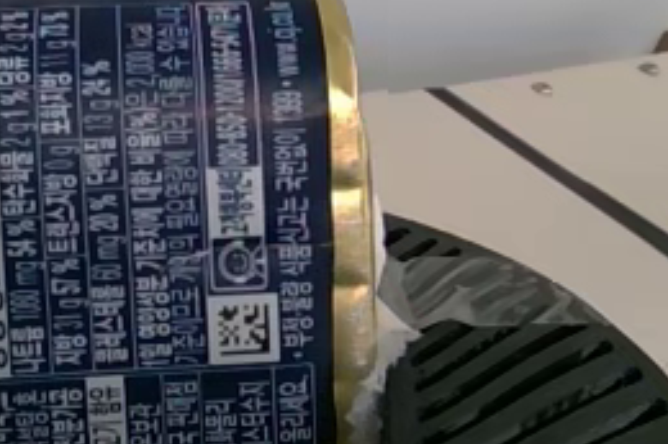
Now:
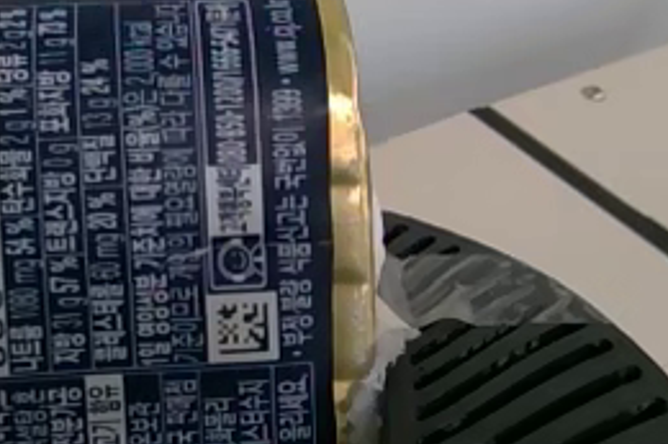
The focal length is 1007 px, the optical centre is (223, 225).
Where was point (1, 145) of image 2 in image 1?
moved
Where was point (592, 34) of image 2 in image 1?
[543, 48]
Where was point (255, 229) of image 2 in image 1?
moved
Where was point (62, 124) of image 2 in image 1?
moved
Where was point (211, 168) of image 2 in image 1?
moved
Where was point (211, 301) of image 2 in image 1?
moved
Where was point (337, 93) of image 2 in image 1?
moved
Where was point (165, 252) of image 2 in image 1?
moved
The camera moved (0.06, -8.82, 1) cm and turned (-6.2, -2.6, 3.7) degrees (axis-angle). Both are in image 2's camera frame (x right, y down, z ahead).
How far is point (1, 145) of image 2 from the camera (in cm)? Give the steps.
Same point in image 1: it moved, so can't triangulate
Depth ~ 9.2 cm
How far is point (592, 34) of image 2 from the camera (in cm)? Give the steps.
Same point in image 1: (543, 48)
Lens distortion: small
With the camera's turn undone = (543, 48) rotated by (6.2, 2.6, -3.7) degrees = (587, -94)
Shift in y = -94 - 34 = -128 px
Pixels from centre = -94 - 225 = -319 px
Depth = (focal length * move down - pixels from centre * move ahead) / shift = (1007 * (-8.82) - (-319) * 1) / (-128) = (-8881.74 - (-319)) / (-128) = -8562.74 / (-128) = 66.9 cm
